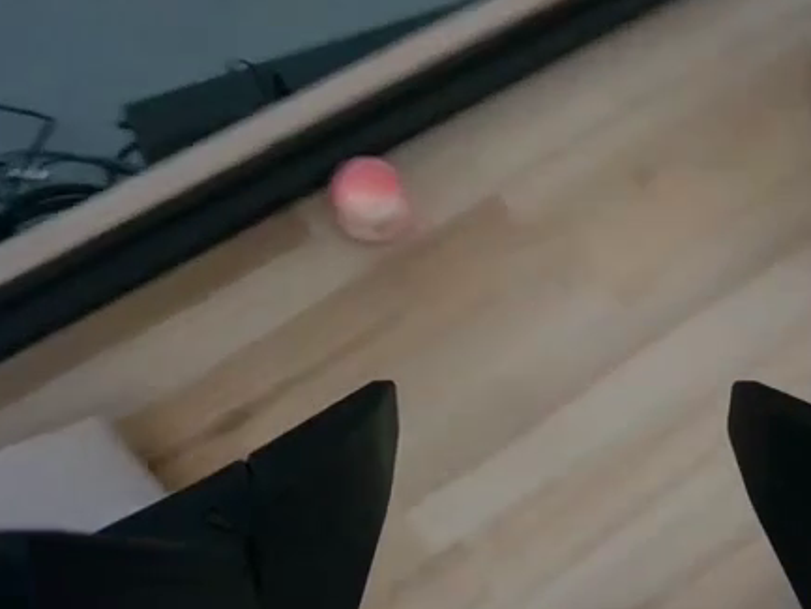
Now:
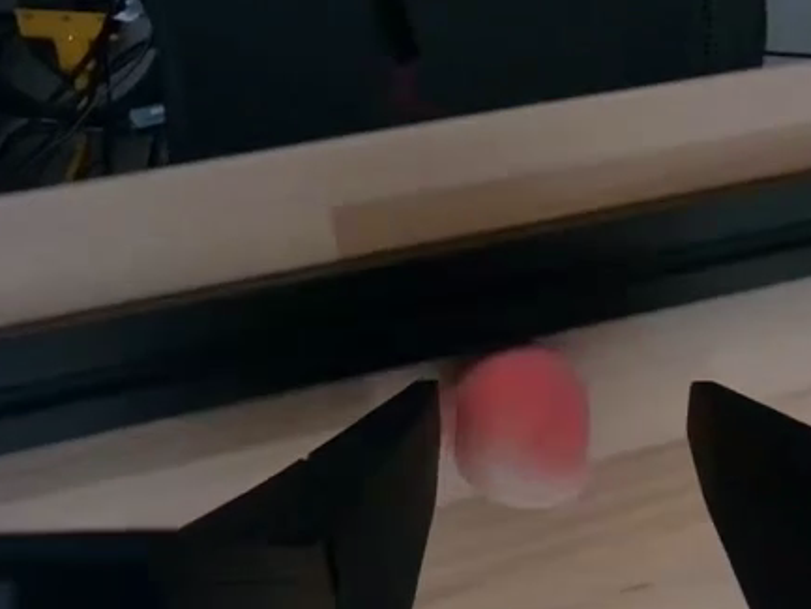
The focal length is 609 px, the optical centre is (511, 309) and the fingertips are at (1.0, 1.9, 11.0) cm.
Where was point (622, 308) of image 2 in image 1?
[419, 121]
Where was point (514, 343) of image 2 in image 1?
[353, 156]
